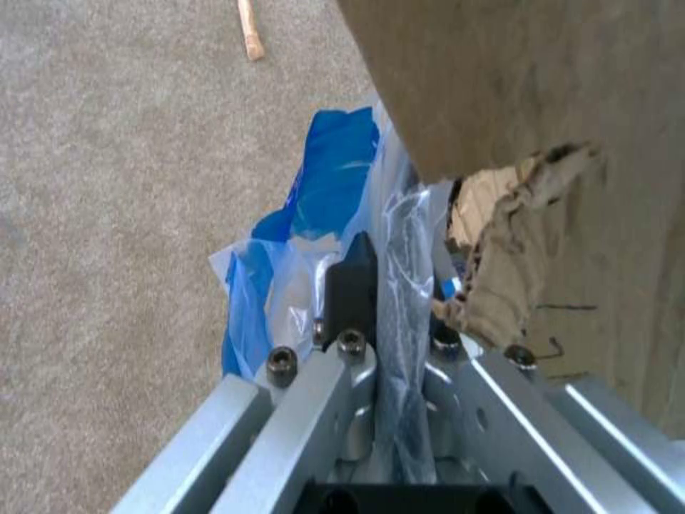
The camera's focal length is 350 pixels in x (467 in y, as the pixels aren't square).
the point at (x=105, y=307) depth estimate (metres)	0.37
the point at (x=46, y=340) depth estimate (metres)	0.34
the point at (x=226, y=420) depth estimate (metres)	0.07
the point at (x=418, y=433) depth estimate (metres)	0.10
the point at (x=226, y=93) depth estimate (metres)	0.48
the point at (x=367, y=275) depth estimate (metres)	0.12
